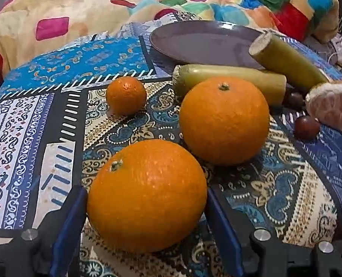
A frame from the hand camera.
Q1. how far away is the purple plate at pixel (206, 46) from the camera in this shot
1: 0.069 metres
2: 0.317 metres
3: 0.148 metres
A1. 2: 0.317 metres

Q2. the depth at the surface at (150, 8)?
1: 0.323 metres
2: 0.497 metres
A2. 2: 0.497 metres

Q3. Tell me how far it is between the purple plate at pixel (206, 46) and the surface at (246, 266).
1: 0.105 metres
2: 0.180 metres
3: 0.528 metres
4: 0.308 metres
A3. 4: 0.308 metres

